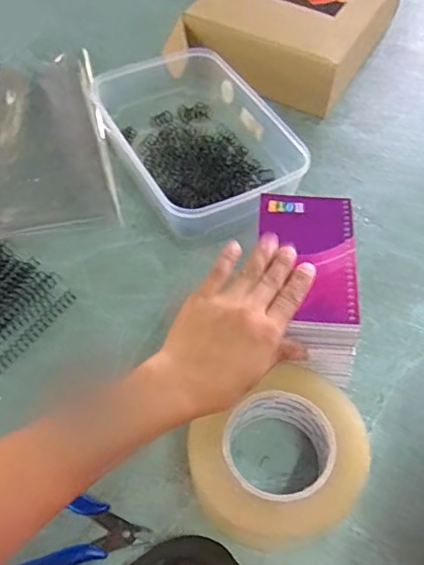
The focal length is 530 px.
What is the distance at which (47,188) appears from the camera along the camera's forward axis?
59.6 centimetres

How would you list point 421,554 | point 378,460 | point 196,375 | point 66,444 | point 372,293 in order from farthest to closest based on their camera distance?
point 372,293 > point 378,460 > point 421,554 > point 196,375 > point 66,444

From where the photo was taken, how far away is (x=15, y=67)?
0.73 m

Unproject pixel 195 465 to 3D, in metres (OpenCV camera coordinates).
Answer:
(-0.011, 0.128, 0.361)

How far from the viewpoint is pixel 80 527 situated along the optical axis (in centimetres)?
37.9

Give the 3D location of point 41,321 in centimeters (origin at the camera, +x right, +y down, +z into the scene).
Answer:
(-15.7, 3.7, 48.9)

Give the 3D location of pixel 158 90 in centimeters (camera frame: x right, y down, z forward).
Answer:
(-6.6, -24.0, 68.0)

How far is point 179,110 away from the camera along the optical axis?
2.201 feet

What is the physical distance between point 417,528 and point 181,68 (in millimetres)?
580

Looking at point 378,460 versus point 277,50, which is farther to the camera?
point 277,50

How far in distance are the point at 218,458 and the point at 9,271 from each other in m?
0.28

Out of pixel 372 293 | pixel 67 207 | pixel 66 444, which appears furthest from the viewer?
pixel 67 207

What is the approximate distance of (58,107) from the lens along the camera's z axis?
0.69 metres

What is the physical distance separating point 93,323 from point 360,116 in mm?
445

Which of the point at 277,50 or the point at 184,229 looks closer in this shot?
the point at 184,229

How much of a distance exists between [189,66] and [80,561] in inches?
22.53

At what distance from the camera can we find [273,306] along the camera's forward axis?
0.38 meters

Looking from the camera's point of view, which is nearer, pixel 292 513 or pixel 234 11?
pixel 292 513

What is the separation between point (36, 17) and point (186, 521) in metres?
0.75

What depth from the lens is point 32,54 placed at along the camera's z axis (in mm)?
750

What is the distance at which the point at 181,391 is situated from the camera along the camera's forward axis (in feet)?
1.06

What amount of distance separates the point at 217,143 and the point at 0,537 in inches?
18.83

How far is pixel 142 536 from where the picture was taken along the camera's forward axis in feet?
1.24
